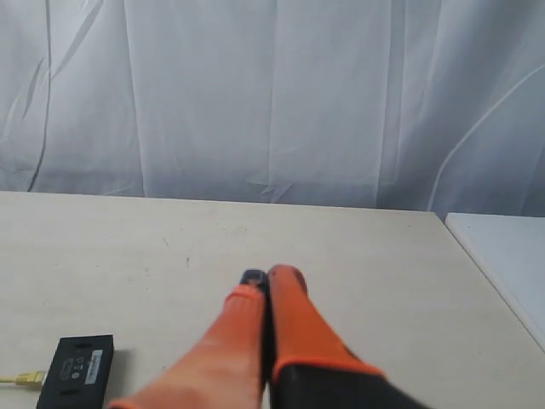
Say which is more distant from the camera: the spot at pixel (x=88, y=304) or the spot at pixel (x=164, y=246).

The spot at pixel (x=164, y=246).

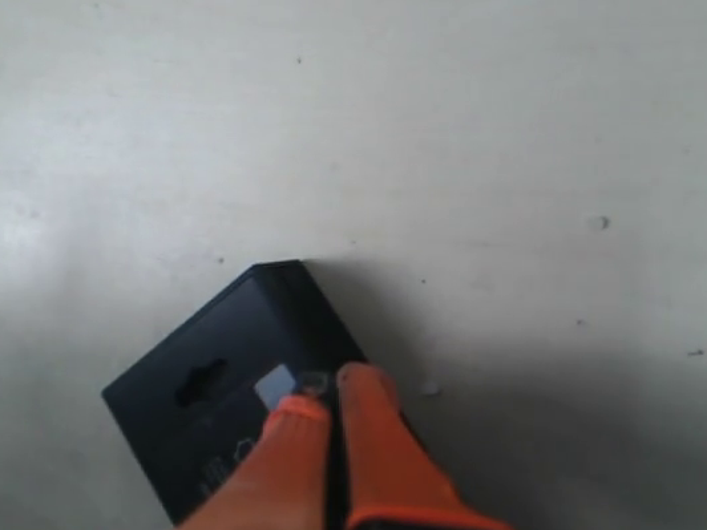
Say which is more distant from the camera: the spot at pixel (x=618, y=194) or the spot at pixel (x=84, y=280).

The spot at pixel (x=84, y=280).

